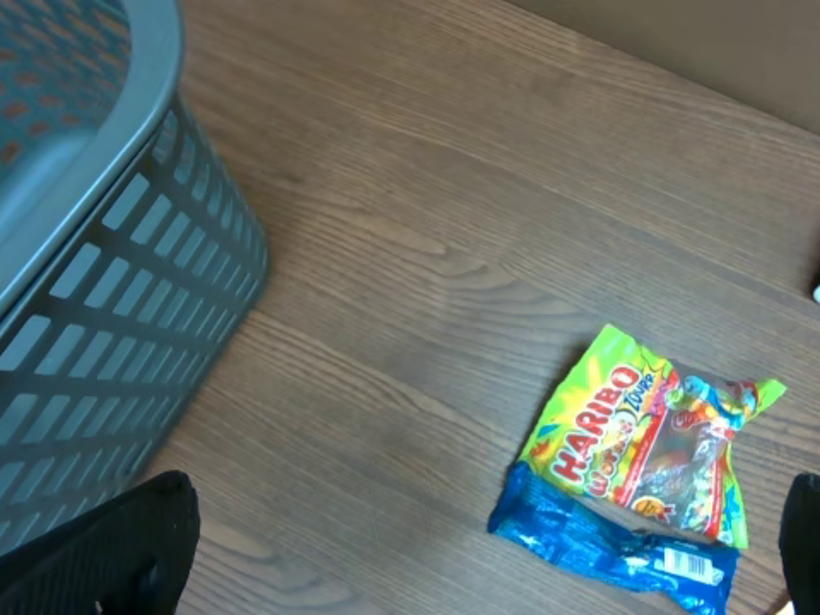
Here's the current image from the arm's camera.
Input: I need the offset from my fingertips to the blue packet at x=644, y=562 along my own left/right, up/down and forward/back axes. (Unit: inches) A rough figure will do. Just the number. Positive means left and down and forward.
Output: [-5, 11, 8]
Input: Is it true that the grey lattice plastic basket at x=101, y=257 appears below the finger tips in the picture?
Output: no
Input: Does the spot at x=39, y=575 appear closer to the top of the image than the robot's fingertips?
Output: no
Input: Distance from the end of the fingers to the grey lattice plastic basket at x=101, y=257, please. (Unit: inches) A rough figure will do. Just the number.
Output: 9
